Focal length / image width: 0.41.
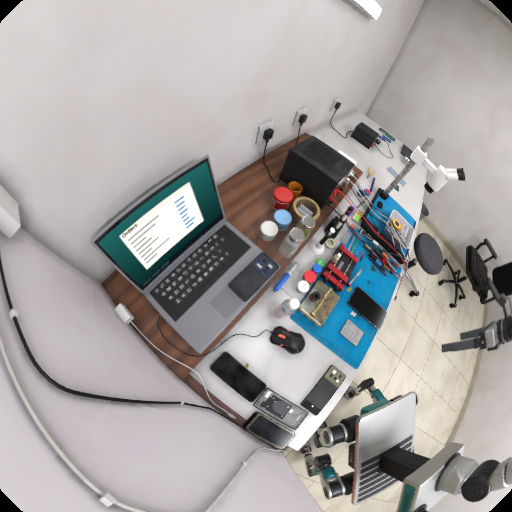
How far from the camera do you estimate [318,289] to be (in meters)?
0.601

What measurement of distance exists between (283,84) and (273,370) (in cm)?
87.0

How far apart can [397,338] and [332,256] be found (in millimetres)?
1378

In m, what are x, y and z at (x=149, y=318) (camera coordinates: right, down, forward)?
(-0.285, 0.167, 0.493)

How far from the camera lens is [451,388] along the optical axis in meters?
1.206

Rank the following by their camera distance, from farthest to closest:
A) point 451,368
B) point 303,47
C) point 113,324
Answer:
point 451,368 > point 303,47 > point 113,324

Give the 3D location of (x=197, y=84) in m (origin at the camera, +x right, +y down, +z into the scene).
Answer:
(-0.123, -0.361, 0.323)

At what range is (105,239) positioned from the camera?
346 mm

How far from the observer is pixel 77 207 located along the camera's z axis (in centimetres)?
30.1

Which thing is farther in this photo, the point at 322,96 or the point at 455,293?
the point at 455,293

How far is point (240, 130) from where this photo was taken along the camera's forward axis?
22.27 inches

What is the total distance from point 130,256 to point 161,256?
0.091 meters

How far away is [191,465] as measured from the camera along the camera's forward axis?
6.03 inches

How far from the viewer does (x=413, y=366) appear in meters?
1.290

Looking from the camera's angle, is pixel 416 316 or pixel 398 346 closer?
pixel 398 346

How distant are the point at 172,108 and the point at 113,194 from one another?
0.222 meters

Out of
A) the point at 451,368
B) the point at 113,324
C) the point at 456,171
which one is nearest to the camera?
the point at 113,324

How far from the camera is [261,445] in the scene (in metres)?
0.376

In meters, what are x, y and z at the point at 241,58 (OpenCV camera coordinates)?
(-0.034, -0.463, 0.333)

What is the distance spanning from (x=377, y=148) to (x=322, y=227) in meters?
0.883

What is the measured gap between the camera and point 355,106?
125.7 centimetres

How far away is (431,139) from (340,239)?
0.548 meters

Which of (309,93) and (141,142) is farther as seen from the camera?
(309,93)
